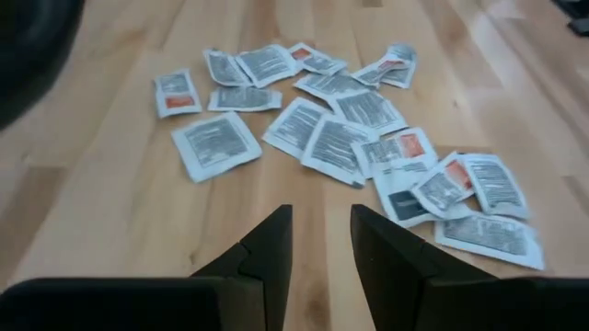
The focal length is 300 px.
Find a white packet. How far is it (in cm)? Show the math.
Location: (217, 145)
Opposite edges: (182, 158), (248, 130)
Span in the image = sqrt((248 - 182)**2 + (158 - 130)**2) = 72 px
Physical span ~ 5.3 cm
Distance from the camera = focal length * physical span / span in the image = 300 * 5.3 / 72 = 22.1 cm
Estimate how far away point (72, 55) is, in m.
0.285
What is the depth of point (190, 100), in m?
0.250
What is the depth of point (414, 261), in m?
0.065
